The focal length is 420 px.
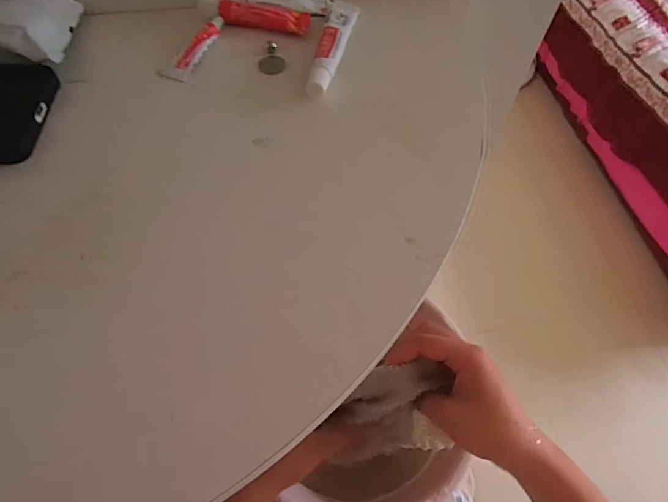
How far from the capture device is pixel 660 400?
56.27 inches

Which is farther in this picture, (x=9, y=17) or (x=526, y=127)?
(x=526, y=127)

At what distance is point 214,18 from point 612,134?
2029mm

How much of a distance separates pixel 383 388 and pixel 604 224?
1857mm

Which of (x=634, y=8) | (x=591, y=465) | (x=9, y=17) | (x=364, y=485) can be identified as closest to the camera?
(x=9, y=17)

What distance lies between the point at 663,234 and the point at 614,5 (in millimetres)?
1035

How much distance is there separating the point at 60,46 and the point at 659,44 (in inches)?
83.42

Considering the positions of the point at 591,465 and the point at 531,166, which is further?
the point at 531,166

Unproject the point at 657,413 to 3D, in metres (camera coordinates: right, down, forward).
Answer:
(1.102, 0.553, 1.417)

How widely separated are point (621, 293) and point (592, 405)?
49.6 cm

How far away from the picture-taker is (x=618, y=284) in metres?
1.685

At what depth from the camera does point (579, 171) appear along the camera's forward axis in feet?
6.272

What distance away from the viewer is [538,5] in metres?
0.403

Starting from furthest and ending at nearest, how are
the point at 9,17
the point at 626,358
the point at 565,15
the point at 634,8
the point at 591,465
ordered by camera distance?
the point at 565,15
the point at 634,8
the point at 626,358
the point at 591,465
the point at 9,17

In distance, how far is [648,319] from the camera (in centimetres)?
157.9

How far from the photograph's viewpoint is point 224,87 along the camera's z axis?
28.2cm

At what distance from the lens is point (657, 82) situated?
1583 millimetres

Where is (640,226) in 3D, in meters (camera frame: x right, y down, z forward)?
(1.277, -0.103, 1.731)

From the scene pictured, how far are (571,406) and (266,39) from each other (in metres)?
1.584

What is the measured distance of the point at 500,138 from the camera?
2.040 metres

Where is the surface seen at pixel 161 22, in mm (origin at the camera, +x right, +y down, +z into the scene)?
(-130, -171, 314)

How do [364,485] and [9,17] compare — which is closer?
[9,17]

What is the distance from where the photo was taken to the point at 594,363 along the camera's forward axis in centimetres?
153.4
